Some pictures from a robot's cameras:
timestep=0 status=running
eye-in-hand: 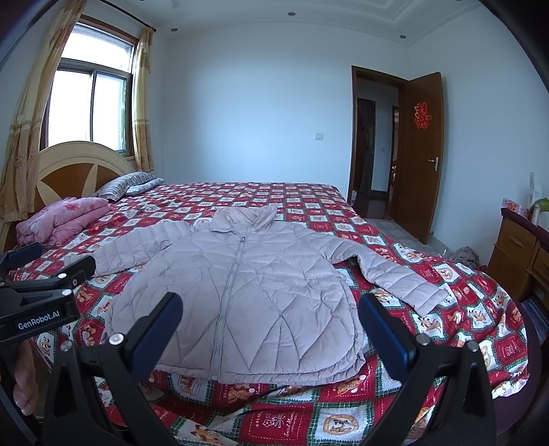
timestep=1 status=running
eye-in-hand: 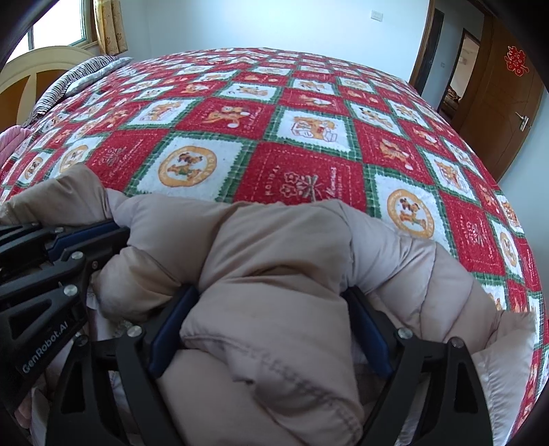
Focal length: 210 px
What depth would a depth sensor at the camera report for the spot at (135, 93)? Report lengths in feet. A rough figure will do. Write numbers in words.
one foot
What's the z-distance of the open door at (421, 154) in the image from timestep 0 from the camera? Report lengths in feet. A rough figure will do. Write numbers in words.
six feet
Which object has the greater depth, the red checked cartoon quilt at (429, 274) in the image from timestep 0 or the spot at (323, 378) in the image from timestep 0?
the red checked cartoon quilt at (429, 274) in the image from timestep 0
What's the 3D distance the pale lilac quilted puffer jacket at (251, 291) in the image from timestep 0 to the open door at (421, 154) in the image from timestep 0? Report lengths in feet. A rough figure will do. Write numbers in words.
eight feet
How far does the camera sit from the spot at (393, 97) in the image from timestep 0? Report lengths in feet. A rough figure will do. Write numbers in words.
ten feet
